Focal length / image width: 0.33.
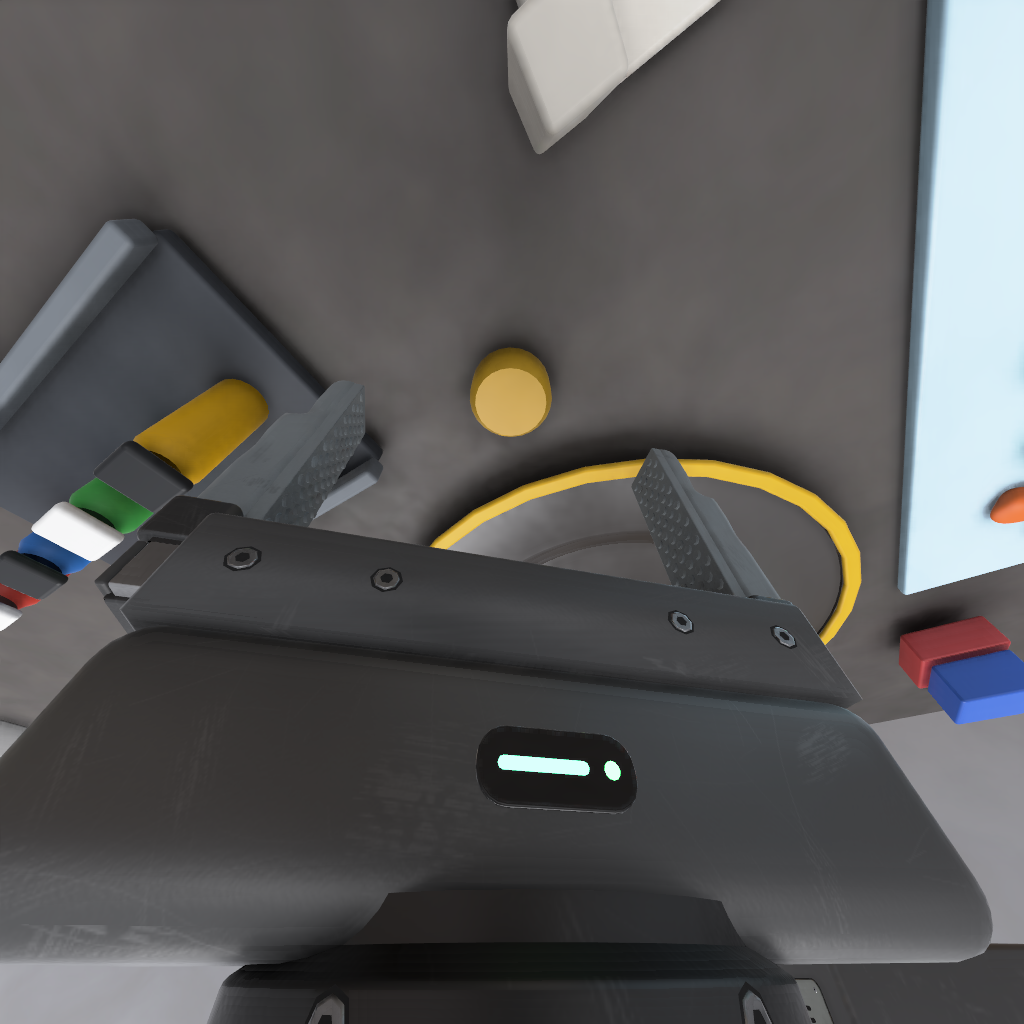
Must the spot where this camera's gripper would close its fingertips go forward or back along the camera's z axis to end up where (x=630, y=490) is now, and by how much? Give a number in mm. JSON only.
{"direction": "forward", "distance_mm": 48}

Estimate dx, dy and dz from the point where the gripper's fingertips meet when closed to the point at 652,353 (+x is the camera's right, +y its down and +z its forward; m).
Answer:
(0.063, -0.042, 0.018)

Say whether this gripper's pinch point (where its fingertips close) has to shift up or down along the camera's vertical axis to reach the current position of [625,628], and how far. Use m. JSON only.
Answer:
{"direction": "down", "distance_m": 0.047}

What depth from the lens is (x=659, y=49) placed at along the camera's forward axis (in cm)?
10.8

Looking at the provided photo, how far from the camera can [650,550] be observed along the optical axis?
239mm

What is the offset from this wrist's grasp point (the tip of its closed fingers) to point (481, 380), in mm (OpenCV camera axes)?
(-12, -26, 8)

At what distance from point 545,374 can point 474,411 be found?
3.5 cm

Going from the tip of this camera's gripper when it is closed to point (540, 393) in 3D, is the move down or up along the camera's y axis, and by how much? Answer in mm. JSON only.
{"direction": "up", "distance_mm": 22}

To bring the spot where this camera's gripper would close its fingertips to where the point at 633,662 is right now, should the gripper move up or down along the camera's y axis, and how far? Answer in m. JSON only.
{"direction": "down", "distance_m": 0.051}

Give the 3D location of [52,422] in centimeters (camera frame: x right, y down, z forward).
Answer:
(-21.4, -4.2, 17.7)

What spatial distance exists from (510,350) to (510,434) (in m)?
0.04

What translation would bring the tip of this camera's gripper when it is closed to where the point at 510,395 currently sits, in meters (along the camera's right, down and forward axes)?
(0.000, -0.021, 0.012)

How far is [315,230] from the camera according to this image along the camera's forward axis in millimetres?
140

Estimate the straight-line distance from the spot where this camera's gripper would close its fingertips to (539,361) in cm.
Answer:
4.4

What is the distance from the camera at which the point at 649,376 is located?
0.17 m

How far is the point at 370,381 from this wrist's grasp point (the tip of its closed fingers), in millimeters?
77

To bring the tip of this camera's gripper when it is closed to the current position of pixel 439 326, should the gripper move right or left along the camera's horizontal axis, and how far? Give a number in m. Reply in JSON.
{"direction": "left", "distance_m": 0.030}

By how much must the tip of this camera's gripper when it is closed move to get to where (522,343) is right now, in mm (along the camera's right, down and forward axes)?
(5, -45, 15)

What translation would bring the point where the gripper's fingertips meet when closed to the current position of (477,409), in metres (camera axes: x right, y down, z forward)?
(-0.014, -0.016, 0.016)

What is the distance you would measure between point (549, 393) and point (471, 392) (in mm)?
34
